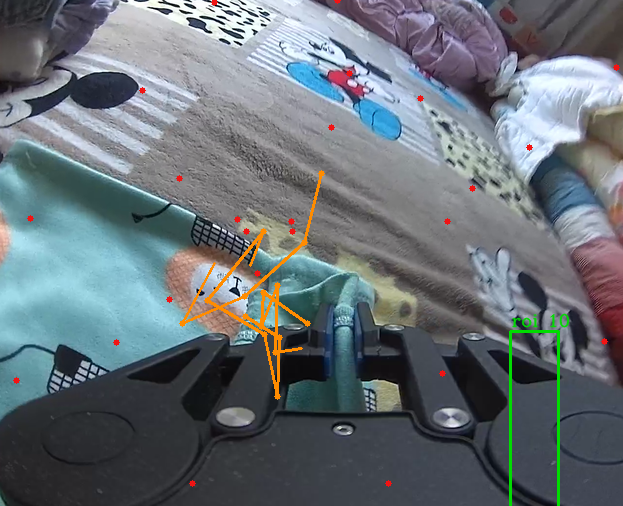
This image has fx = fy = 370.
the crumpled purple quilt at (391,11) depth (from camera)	98 centimeters
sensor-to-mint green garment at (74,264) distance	15 centimeters
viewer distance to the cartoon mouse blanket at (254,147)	29 centimeters
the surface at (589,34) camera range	106 centimeters
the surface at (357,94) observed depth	50 centimeters
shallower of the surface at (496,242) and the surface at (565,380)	the surface at (565,380)
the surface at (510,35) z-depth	120 centimeters
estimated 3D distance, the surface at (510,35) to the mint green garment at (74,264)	171 centimeters
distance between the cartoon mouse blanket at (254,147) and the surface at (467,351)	25 centimeters
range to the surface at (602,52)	110 centimeters
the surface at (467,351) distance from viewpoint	8 centimeters
